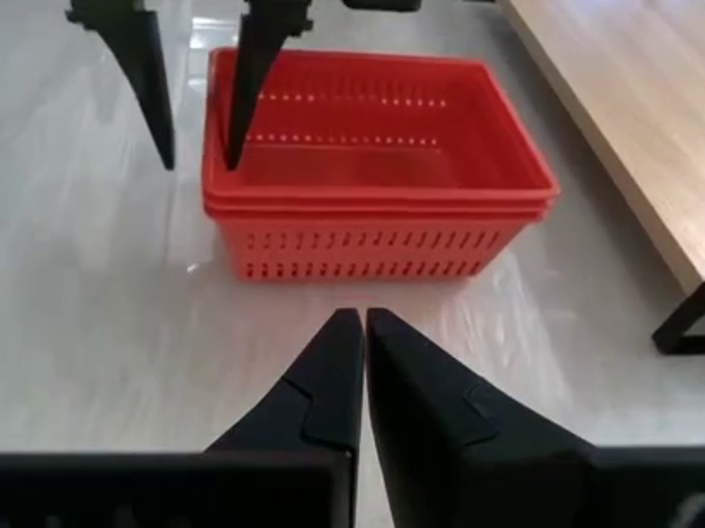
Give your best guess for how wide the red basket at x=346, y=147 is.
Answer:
6.0 in
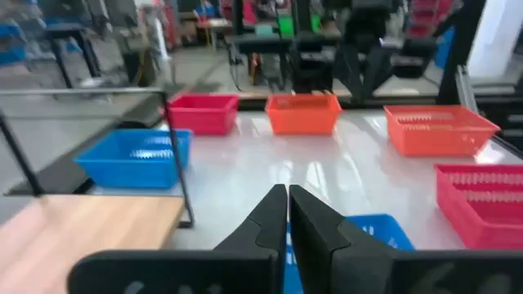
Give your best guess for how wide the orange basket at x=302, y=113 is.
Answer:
5.5 in
